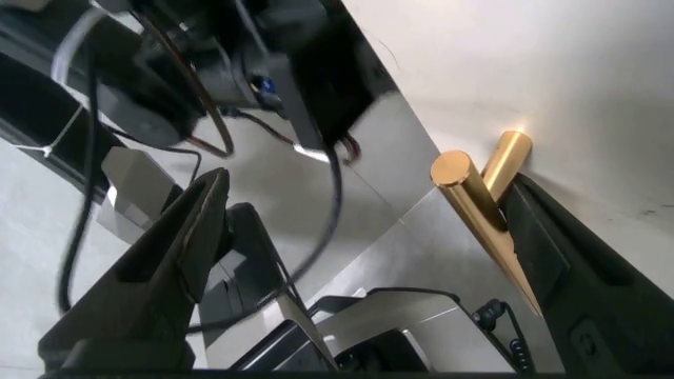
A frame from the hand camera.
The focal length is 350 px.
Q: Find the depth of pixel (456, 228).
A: 83.7 cm
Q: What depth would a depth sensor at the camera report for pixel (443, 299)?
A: 70.2 cm
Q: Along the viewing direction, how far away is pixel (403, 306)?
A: 74.0 cm
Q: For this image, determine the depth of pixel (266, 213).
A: 85.9 cm
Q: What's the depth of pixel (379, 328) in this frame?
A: 74.4 cm
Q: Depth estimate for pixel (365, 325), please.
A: 76.5 cm
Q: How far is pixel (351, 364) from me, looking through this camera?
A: 73.2 cm
